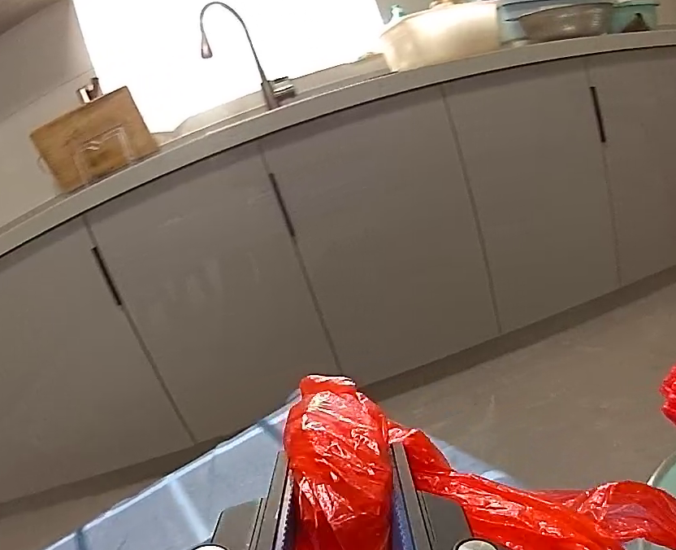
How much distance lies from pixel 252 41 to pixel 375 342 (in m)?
0.941

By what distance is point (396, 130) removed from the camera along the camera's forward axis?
1084mm

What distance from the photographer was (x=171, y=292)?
1.114 metres

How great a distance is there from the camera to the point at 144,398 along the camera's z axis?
1.178 metres

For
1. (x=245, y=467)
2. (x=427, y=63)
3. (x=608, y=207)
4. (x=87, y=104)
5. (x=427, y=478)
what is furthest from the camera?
(x=87, y=104)

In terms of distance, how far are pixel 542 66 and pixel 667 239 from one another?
0.654 meters

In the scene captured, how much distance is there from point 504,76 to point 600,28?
0.412 m

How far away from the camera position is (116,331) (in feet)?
3.672

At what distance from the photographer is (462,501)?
4.35 inches

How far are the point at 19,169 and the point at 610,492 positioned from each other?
6.091 feet

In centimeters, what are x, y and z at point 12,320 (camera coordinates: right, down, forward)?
(-81.5, 9.2, 106.8)

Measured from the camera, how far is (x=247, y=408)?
1227 mm

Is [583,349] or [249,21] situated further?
[249,21]

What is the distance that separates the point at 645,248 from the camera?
49.93 inches

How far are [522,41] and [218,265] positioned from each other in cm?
98.2

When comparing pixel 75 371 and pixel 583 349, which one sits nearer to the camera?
pixel 75 371

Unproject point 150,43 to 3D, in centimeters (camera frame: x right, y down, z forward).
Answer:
(-60.2, -77.3, 144.5)

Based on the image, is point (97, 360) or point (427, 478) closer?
point (427, 478)

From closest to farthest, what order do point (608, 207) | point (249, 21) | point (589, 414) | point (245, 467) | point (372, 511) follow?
1. point (372, 511)
2. point (245, 467)
3. point (589, 414)
4. point (608, 207)
5. point (249, 21)

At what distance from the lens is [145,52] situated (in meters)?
1.450

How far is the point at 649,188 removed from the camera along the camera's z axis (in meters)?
1.215

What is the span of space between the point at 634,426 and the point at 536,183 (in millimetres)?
619

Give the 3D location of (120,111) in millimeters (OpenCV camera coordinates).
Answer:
(-652, -511, 1375)
